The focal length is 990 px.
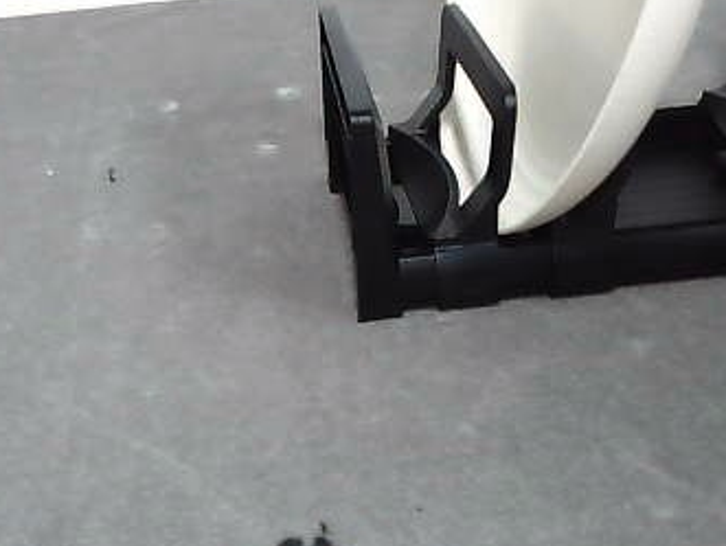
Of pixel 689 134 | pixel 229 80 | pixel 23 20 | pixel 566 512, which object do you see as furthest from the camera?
pixel 23 20

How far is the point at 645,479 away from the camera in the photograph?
0.288 m

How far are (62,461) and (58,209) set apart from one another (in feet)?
0.573

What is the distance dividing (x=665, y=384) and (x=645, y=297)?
5.1 cm

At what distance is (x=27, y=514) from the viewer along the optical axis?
0.930 ft

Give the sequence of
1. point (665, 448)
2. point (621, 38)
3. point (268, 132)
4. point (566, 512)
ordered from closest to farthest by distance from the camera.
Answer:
point (566, 512) → point (665, 448) → point (621, 38) → point (268, 132)

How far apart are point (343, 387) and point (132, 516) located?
8.4 centimetres

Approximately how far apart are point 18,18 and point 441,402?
0.501 metres

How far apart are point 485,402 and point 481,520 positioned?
0.174 ft

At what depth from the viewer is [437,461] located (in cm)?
29.7

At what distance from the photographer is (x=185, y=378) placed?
0.337 metres

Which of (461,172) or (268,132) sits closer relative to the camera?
(461,172)

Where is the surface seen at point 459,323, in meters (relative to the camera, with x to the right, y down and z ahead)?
(0.035, 0.018, 0.359)

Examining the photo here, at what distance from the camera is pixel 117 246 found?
41.7 centimetres

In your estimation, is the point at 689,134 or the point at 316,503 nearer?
the point at 316,503

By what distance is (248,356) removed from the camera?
0.347 metres

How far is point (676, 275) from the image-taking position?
37.4 centimetres

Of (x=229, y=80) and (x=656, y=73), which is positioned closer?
(x=656, y=73)

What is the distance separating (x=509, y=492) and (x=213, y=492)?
0.087 m

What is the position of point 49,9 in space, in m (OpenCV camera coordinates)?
(-0.217, -0.181, 0.699)

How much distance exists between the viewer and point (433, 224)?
0.379m

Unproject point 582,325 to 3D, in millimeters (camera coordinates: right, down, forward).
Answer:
(77, 19, 354)

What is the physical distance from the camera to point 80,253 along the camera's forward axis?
1.355 feet
